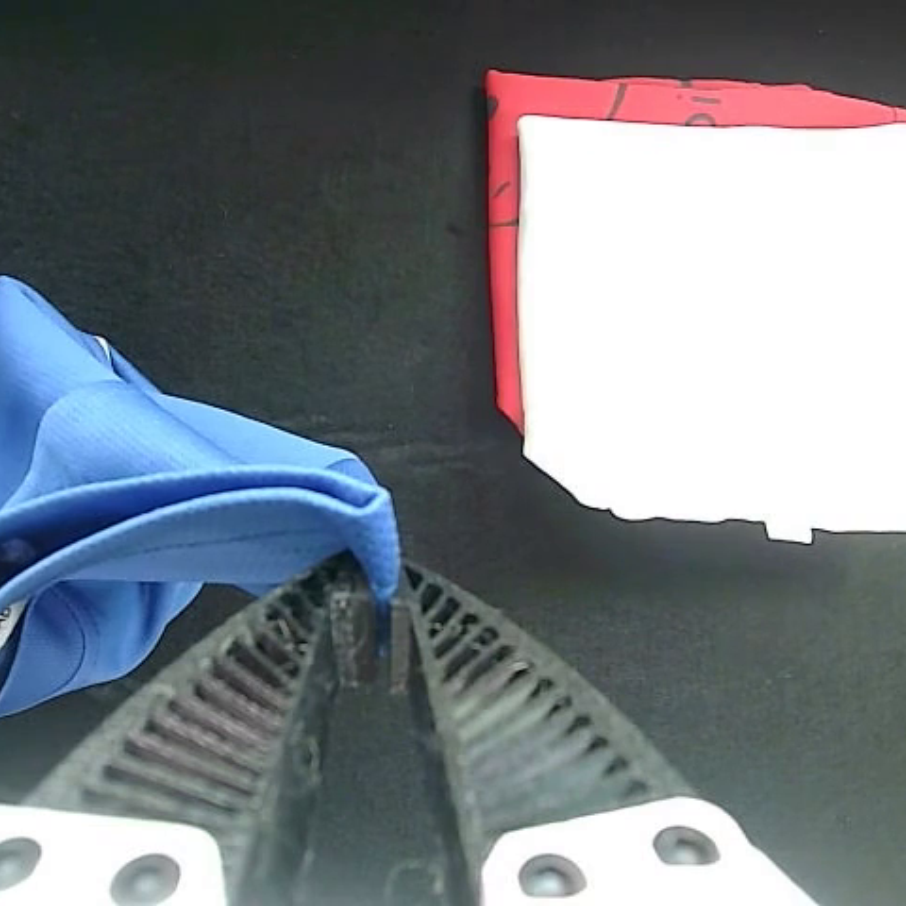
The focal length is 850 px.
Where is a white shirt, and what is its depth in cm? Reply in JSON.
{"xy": [744, 321], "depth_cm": 29.7}
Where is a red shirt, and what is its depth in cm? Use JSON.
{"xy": [506, 210], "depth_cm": 31.4}
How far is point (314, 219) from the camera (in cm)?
31.8
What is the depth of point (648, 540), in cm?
33.0
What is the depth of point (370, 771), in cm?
30.8
